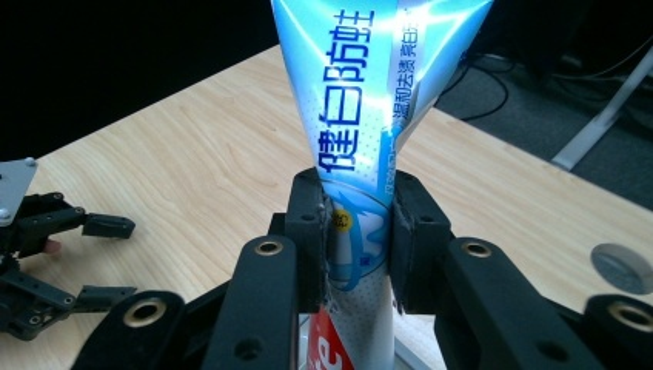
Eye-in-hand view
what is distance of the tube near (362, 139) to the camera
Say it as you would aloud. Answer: eight centimetres
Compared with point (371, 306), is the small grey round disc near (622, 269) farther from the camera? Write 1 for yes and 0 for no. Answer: 1
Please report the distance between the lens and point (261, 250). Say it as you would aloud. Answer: seven centimetres
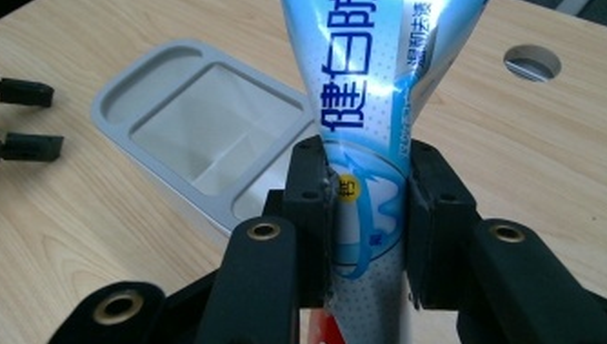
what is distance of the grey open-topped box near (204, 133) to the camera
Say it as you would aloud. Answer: twenty-four centimetres
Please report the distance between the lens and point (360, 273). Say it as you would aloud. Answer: nine centimetres
